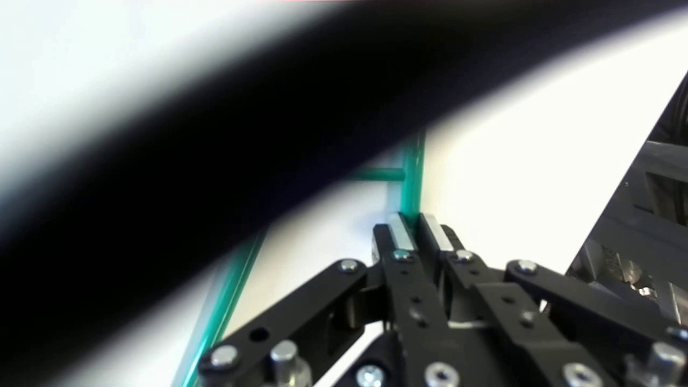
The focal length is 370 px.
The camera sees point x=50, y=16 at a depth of 138mm.
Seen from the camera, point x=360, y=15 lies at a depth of 142mm.
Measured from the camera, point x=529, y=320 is 86mm away.
